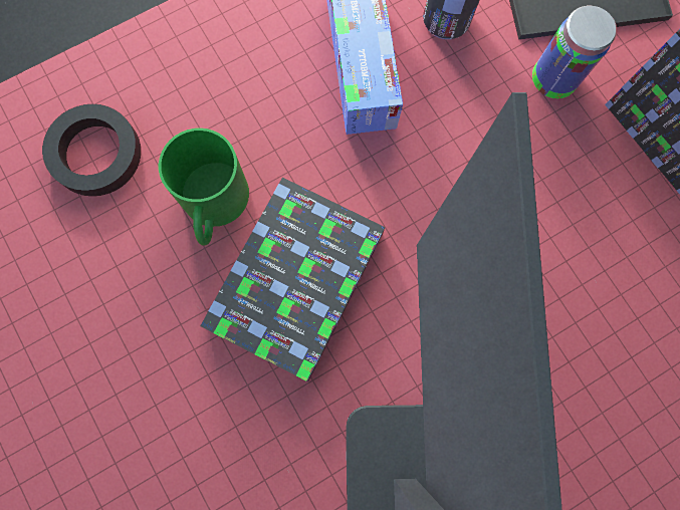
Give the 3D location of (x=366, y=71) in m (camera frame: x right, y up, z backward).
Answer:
(0.032, 0.224, -0.722)

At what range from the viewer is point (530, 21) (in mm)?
815

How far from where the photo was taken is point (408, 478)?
67.7 cm

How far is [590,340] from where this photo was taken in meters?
0.725

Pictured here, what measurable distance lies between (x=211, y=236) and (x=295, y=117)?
0.649 feet

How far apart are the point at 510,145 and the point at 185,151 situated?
47.3 centimetres

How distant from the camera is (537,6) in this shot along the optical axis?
0.820 meters

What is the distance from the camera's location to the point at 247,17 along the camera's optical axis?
812mm

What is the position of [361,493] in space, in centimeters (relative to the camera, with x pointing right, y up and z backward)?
(2.4, -27.3, -67.2)

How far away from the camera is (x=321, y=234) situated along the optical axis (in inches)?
28.05

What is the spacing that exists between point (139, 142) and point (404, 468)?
20.59 inches

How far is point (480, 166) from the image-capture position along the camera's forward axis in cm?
38.5

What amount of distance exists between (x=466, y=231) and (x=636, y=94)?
451mm

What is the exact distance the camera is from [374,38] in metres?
0.731

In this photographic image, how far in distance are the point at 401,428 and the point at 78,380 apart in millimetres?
388

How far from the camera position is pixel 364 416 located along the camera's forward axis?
2.267 ft

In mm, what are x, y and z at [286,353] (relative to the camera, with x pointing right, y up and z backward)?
(-62, -115, -681)

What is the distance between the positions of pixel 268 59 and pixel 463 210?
47.0 cm
